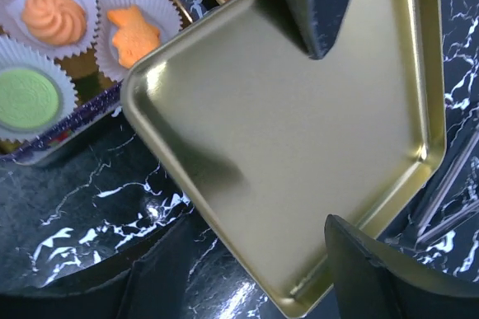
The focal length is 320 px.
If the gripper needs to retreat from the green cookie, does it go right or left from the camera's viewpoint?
right
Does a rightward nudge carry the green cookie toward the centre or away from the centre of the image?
toward the centre
